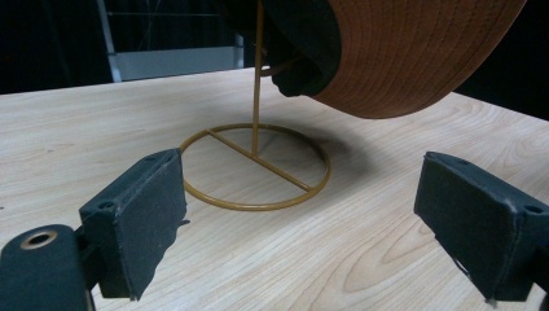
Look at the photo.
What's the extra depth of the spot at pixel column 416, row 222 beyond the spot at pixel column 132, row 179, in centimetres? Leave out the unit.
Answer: 15.7
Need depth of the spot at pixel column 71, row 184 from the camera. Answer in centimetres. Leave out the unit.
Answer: 24.3
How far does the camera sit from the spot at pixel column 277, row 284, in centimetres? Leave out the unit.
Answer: 17.5
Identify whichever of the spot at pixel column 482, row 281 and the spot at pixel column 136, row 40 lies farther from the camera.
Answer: spot at pixel column 136, row 40
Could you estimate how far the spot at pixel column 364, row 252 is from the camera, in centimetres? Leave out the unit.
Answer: 20.2
